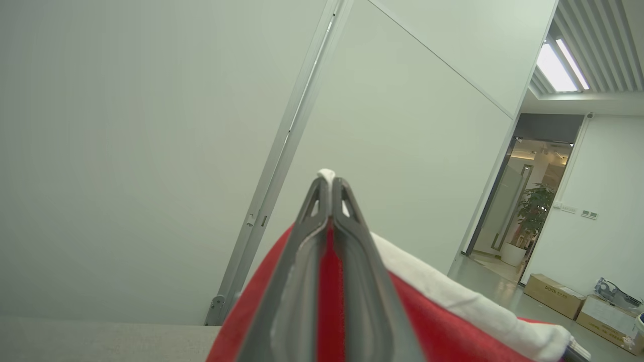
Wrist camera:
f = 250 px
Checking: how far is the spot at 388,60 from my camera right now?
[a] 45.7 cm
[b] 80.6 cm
b
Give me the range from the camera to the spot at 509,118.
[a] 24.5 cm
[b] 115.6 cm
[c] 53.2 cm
b
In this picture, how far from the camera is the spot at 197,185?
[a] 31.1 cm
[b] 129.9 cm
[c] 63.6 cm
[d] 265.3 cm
c
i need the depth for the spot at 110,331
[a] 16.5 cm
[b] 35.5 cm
b
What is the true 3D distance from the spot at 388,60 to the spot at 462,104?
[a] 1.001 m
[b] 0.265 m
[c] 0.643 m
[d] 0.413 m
d
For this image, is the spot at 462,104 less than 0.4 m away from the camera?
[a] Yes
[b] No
b
